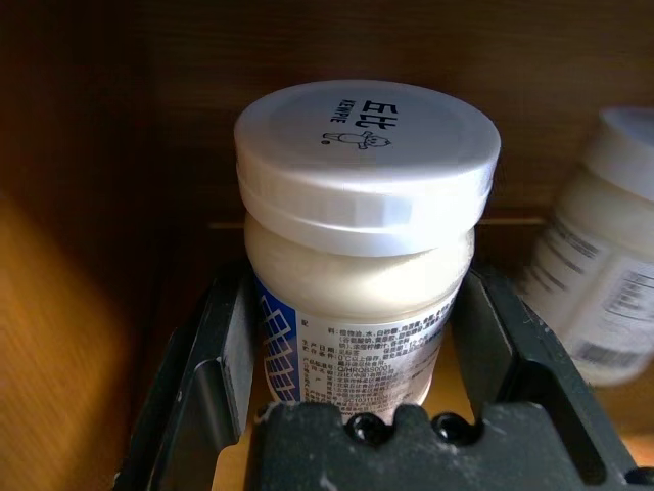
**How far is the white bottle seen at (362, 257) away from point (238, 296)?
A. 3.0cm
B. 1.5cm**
A.

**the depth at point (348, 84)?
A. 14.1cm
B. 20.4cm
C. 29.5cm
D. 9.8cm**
D.

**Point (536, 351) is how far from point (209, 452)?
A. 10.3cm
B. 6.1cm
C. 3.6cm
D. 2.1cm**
B.

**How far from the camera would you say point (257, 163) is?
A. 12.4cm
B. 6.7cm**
B.

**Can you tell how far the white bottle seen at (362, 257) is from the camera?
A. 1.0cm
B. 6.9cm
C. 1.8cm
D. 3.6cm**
B.

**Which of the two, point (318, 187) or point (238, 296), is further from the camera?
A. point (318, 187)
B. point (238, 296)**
B.

